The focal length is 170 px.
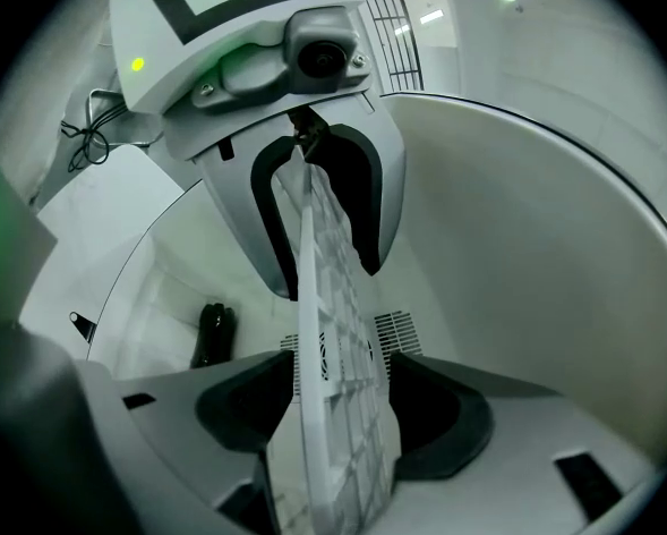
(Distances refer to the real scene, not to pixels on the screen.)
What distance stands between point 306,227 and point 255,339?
25.5cm

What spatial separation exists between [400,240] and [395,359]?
0.23 meters

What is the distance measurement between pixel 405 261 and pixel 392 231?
0.15 m

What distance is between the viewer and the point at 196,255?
26.3 centimetres

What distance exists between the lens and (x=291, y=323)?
25.7 centimetres

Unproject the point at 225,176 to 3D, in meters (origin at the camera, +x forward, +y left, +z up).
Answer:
(0.082, 0.062, 0.052)

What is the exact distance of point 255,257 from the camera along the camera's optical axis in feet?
0.34

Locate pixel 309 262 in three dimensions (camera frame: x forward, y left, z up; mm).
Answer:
(66, 9, 2)

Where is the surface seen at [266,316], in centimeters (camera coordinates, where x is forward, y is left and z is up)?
(27.9, 11.6, -8.5)

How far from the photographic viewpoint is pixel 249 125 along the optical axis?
0.242ft

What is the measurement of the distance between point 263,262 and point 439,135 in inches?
6.14

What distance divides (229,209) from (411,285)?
0.23m

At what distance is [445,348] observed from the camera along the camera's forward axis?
16.6 cm

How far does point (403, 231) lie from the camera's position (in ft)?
0.86

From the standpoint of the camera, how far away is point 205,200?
200 mm

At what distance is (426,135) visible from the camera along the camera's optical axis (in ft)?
0.36

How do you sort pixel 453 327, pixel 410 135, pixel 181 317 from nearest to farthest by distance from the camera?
pixel 410 135
pixel 453 327
pixel 181 317

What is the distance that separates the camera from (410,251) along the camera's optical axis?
0.835ft

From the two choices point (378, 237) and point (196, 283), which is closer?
point (378, 237)

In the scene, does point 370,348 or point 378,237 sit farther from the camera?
point 370,348

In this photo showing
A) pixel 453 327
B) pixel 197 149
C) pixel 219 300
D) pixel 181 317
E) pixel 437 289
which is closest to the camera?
pixel 197 149

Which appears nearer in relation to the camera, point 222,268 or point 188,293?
point 188,293

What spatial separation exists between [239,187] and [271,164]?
0.074ft
